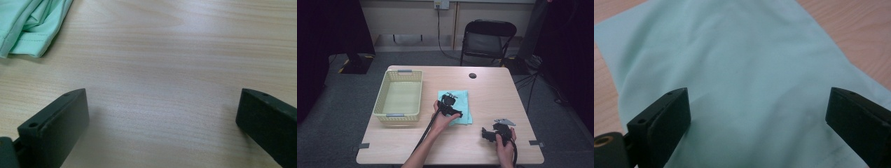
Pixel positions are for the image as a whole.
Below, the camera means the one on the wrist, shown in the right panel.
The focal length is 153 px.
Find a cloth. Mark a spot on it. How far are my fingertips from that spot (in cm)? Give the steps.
Where the fingertips would meet: at (755, 94), depth ≈ 11.4 cm
Cloth: at (741, 70), depth ≈ 12.9 cm
Forward = object depth - fingertip depth = 12.9 - 11.4 = 1.5 cm
Right of the fingertips ≈ -1.1 cm
Down from the fingertips ≈ -1.9 cm
Distance = √(forward² + right² + down²) = √(1.5² + (-1.1)² + (-1.9)²) = 2.7 cm
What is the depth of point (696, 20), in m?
0.144
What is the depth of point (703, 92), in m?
0.121
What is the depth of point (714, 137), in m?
0.110
